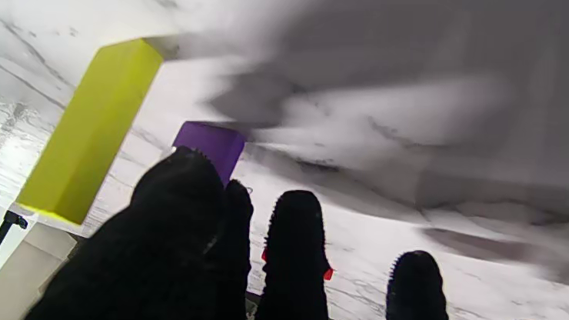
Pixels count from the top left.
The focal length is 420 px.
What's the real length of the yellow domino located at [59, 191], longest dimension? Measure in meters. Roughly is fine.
0.04 meters
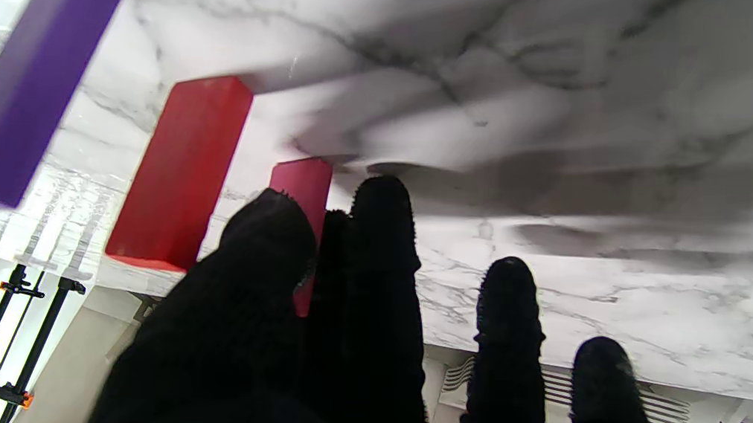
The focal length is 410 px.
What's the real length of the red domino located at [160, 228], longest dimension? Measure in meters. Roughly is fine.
0.04 meters
